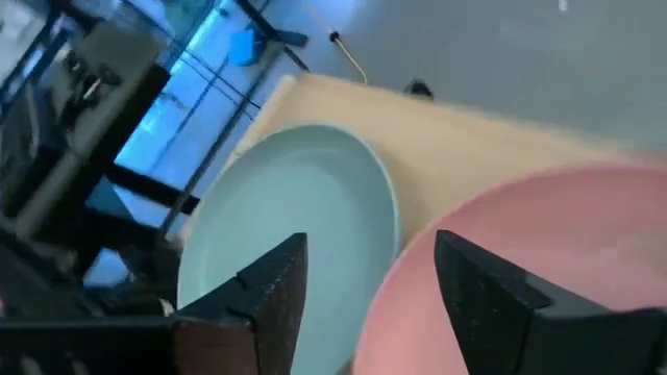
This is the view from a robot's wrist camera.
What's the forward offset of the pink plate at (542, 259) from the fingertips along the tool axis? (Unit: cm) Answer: Around 2.9 centimeters forward.
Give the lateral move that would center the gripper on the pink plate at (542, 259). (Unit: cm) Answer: For the pink plate at (542, 259): 7.6 centimeters to the right.
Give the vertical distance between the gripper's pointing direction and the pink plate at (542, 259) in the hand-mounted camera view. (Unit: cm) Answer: Just 2.4 centimeters down.
